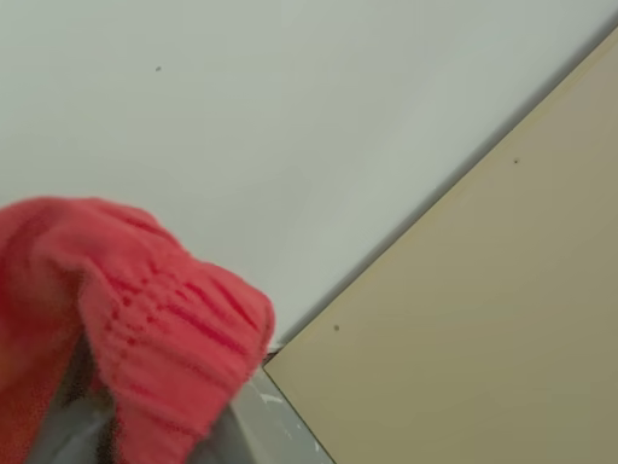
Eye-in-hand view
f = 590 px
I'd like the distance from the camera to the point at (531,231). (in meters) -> around 0.97 meters
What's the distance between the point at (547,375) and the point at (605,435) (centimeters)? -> around 10 centimeters
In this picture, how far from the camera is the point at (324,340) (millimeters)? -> around 1051 millimeters
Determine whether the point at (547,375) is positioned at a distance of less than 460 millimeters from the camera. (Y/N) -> N
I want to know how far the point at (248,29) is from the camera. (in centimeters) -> around 65 centimeters
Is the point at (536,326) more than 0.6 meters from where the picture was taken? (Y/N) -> Y
